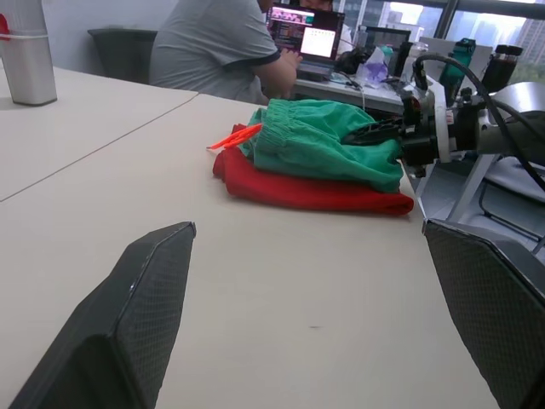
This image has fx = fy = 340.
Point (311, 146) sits 36.1 cm from the camera.
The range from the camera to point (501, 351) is 6.7 cm.
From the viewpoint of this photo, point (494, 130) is 33.0 cm away.
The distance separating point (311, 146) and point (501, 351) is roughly 30.8 cm.
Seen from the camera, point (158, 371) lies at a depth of 6.9 cm.
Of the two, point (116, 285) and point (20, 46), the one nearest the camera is point (116, 285).
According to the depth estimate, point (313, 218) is 32.3 cm from the camera.
